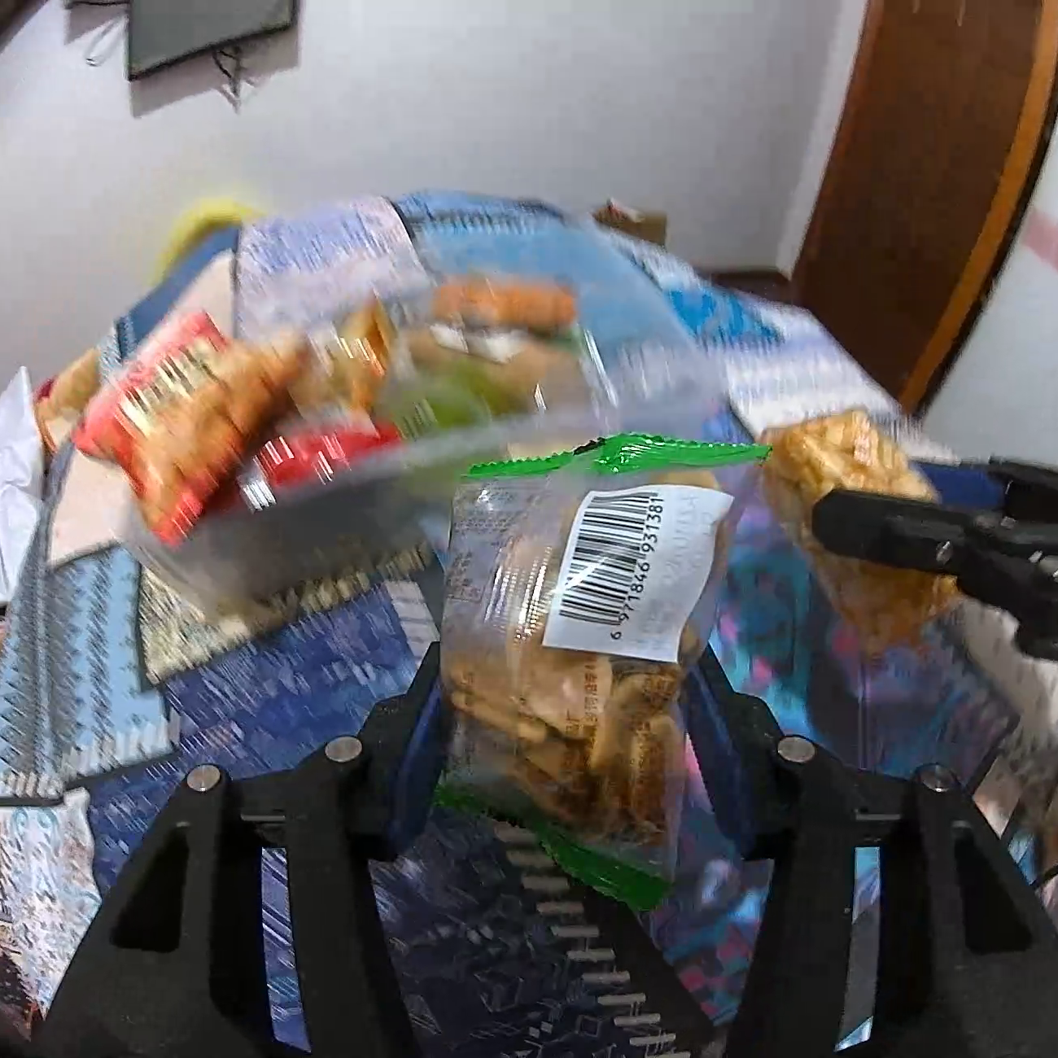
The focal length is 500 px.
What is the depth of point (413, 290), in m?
0.322
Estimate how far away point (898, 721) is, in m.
0.168
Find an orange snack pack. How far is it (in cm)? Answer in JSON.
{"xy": [841, 456], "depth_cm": 13.4}
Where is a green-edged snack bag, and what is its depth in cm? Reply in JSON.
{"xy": [580, 618], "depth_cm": 8.6}
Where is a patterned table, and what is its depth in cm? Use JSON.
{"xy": [263, 700], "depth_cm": 16.6}
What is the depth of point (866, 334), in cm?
163.2
